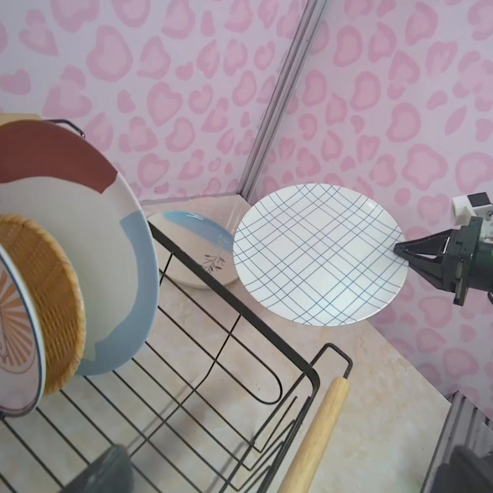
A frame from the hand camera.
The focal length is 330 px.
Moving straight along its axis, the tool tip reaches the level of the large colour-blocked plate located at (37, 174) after 27.3 cm.
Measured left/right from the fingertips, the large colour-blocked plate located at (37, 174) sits 24.1 cm to the left.
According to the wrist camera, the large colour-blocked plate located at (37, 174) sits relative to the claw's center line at 3.0 cm up.
